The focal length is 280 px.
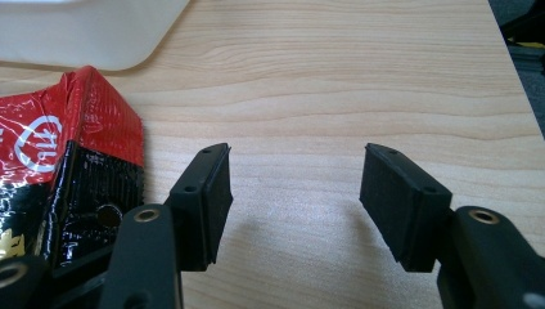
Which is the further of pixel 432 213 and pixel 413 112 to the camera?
pixel 413 112

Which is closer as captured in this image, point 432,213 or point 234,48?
point 432,213

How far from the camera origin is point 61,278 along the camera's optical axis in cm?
5.6

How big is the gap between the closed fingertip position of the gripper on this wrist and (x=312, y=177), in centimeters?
1.6

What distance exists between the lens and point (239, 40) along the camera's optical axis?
0.186 metres

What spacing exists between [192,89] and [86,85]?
0.178 ft

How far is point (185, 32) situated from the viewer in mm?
197

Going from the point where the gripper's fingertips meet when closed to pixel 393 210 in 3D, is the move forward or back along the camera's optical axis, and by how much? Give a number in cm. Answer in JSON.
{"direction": "back", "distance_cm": 3.5}

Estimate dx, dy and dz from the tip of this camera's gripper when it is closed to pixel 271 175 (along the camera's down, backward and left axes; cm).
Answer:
(0.3, -1.5, 0.9)

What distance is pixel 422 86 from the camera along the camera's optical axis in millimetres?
149

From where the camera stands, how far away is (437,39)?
0.556 ft

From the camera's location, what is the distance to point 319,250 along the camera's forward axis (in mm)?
108

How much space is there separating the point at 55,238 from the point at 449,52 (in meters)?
0.207

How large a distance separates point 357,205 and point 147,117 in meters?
0.119

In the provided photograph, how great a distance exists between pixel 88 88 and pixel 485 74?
0.199 m

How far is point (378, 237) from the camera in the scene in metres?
0.109

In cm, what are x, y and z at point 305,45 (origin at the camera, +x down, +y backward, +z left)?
(-6.9, -17.7, -2.1)

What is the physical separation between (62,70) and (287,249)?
0.618 ft

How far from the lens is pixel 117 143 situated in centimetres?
12.1

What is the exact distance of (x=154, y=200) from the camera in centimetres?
12.5

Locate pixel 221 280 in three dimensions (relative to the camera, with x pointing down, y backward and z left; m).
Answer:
(0.047, -0.105, 0.019)

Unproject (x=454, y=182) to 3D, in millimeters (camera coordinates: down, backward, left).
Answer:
(12, -118, -77)

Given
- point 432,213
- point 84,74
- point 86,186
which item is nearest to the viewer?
point 432,213

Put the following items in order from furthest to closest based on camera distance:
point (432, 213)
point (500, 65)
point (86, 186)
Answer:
point (500, 65)
point (86, 186)
point (432, 213)

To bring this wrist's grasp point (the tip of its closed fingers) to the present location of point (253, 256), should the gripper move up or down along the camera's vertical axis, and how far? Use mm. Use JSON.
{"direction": "down", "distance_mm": 33}

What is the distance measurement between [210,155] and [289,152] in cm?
5.3

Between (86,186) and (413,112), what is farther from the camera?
(413,112)
